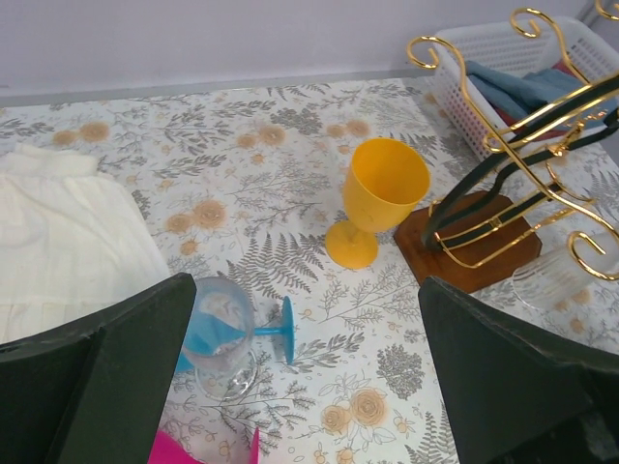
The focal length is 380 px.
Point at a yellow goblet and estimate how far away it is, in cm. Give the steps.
Position in the image: (388, 179)
Endpoints: (343, 194), (406, 215)
Apparent size = sqrt((406 - 343)**2 + (215 - 194)**2) = 66 px
True size ~ 6.9 cm
Depth = focal length * true size / apparent size = 380 * 6.9 / 66 = 39.7 cm
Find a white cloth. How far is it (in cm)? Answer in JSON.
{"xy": [78, 248], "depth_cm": 41.9}
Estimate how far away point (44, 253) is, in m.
0.40
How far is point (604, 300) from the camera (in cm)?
53.8
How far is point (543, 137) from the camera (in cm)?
51.9
